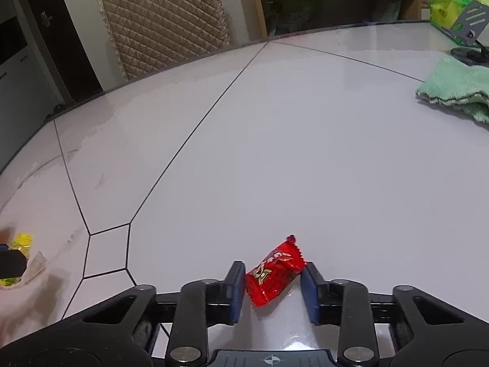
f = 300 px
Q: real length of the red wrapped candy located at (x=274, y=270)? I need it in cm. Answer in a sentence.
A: It measures roughly 3.9 cm.
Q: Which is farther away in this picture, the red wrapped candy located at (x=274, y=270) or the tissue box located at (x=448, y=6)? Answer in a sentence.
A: The tissue box, it's more distant.
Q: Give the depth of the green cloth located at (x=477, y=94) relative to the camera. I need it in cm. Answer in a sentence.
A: I'd estimate 22.7 cm.
